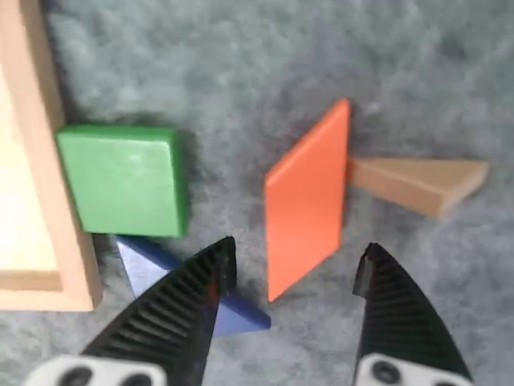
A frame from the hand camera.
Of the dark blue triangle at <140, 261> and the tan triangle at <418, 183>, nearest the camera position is the tan triangle.
